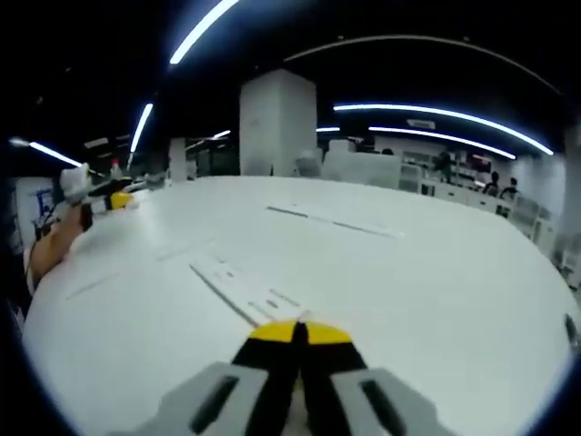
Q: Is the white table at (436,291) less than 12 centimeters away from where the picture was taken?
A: No
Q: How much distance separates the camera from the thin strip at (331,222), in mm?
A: Approximately 337 millimeters.
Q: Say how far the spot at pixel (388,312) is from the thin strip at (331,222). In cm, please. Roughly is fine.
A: roughly 22 centimeters
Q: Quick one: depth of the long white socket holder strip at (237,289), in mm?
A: It's about 159 millimeters away.
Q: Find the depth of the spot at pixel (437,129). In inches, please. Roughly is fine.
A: Maybe 119 inches.
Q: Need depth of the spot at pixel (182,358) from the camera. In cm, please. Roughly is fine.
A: That's 8 centimeters.
